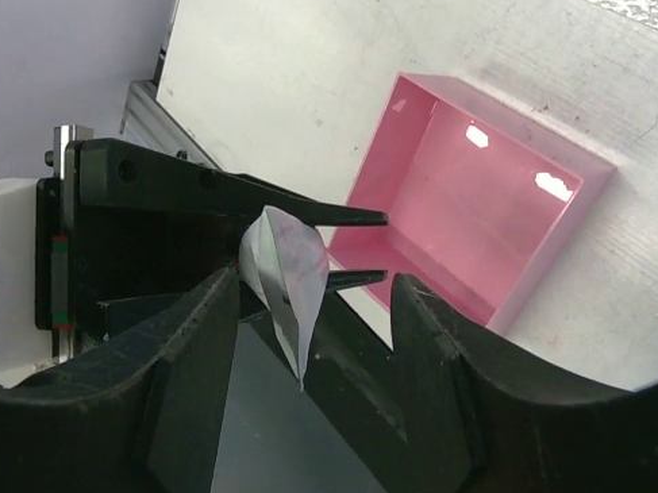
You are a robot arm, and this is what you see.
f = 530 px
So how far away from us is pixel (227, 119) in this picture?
The camera is 63.4cm from pixel (227, 119).
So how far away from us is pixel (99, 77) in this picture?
The camera is 73.0cm from pixel (99, 77).
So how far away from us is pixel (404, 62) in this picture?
The camera is 45.3cm from pixel (404, 62).
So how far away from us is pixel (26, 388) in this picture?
The camera is 6.7cm from pixel (26, 388).
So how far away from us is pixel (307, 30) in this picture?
The camera is 52.0cm from pixel (307, 30).
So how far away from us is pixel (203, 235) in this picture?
The camera is 21.6cm from pixel (203, 235).
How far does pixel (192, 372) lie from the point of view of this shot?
Looks like 9.4cm.
